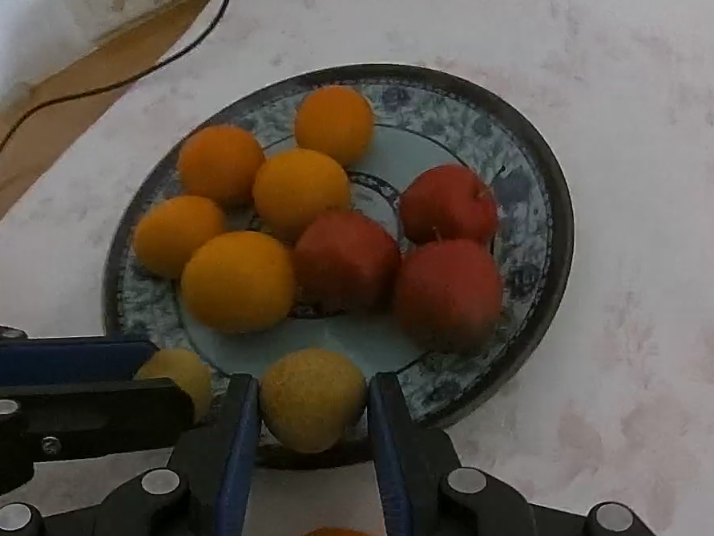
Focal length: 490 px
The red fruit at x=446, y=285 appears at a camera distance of 5.0 in.
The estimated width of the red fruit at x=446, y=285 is 1.2 in.
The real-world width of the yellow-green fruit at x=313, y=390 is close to 1.0 in.
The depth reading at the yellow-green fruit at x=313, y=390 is 4.4 in.
